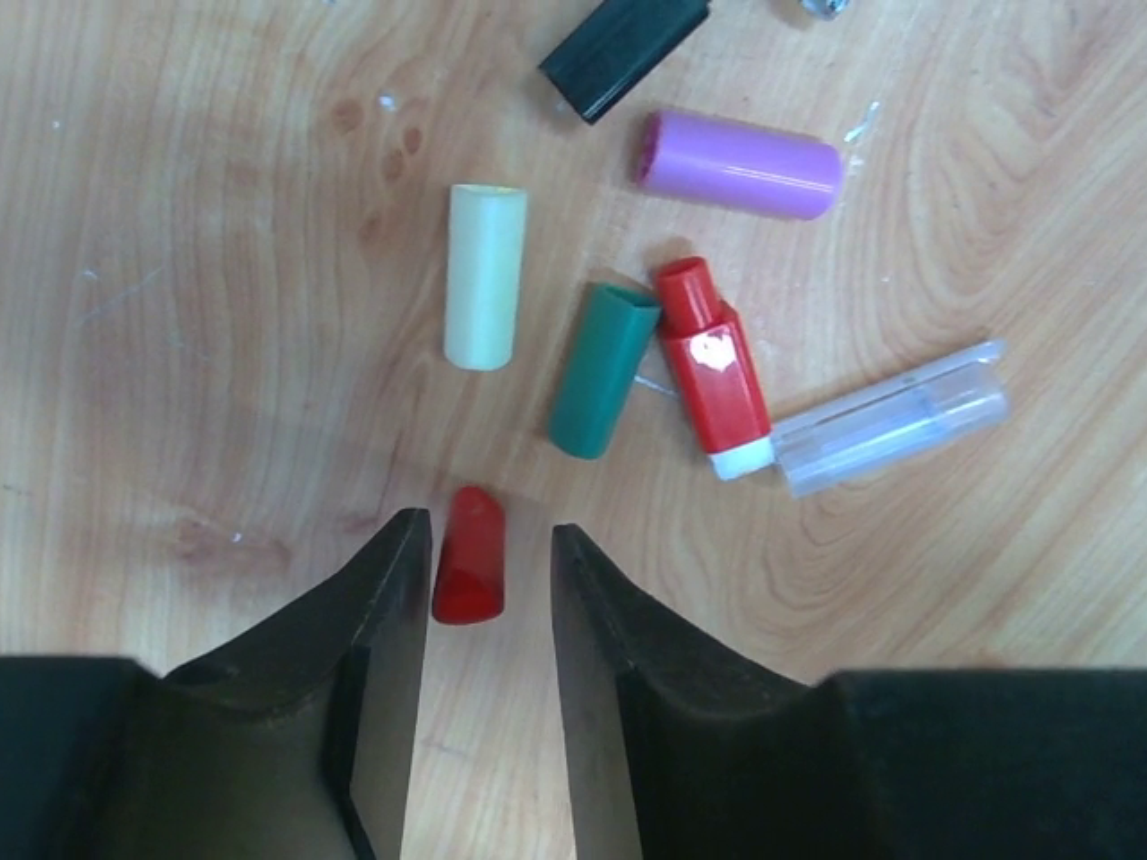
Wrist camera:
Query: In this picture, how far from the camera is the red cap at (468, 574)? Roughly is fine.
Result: 6 inches
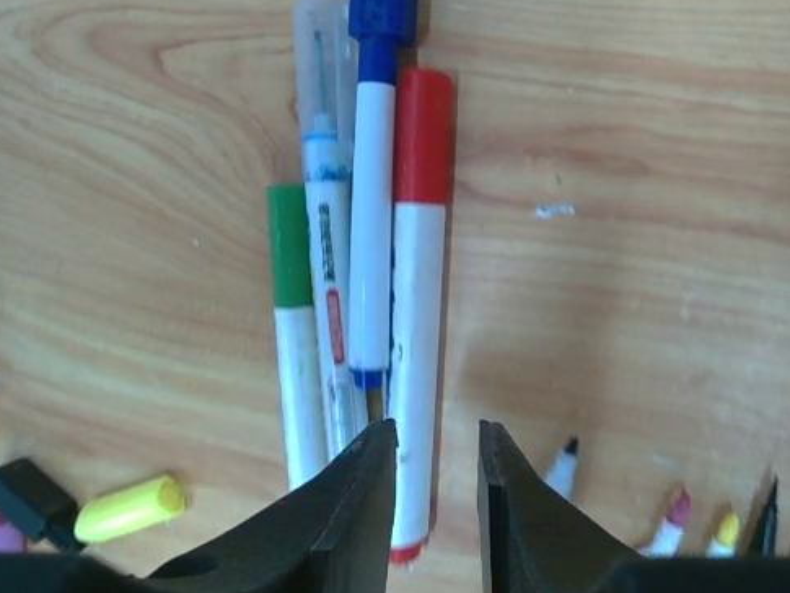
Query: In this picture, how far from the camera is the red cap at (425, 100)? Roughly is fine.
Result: 6 inches
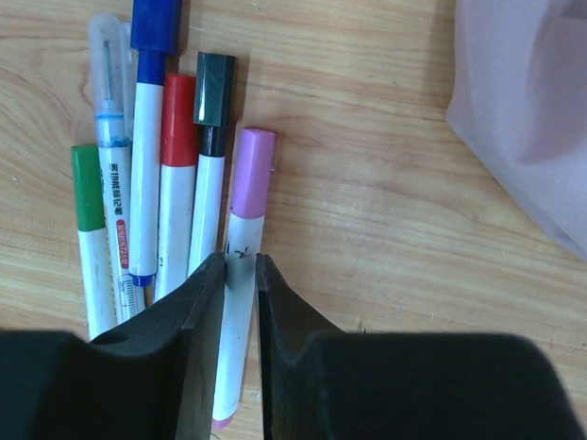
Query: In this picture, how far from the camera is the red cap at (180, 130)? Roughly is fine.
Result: 5 inches
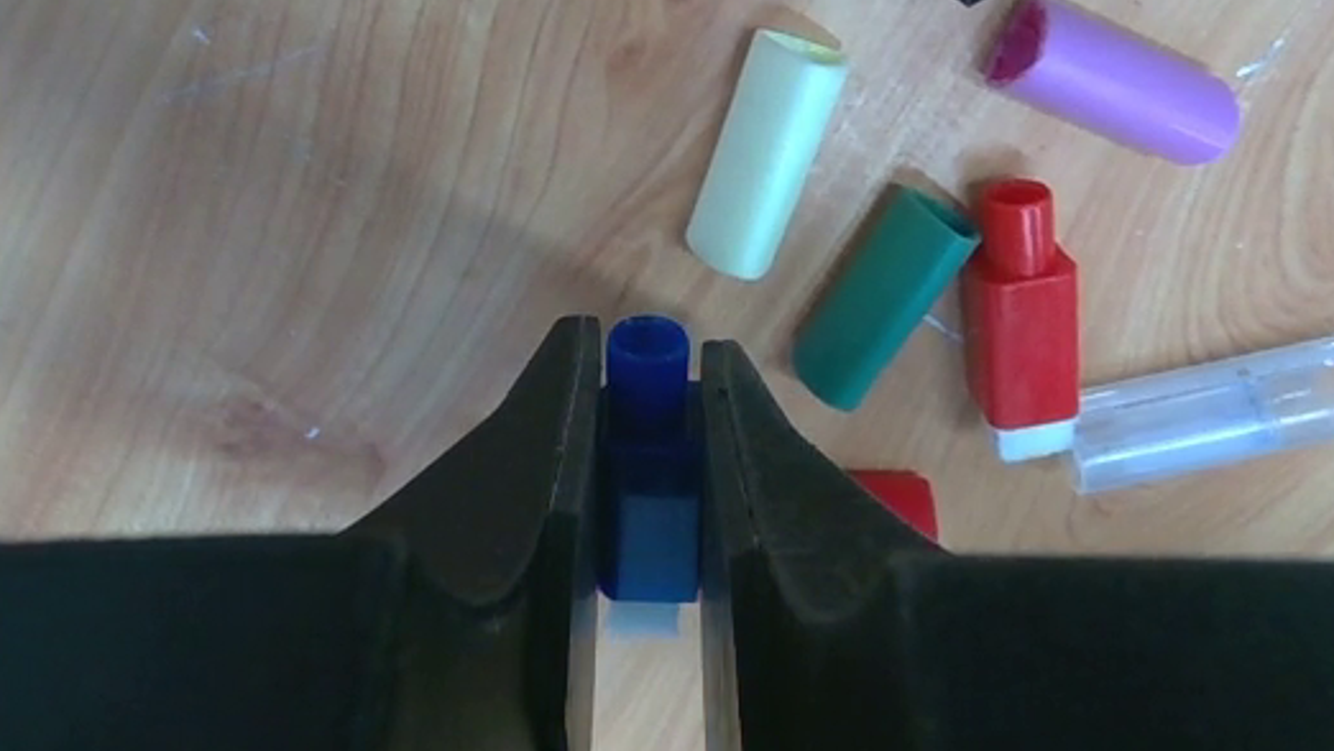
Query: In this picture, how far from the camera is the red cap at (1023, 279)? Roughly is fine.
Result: 6 inches
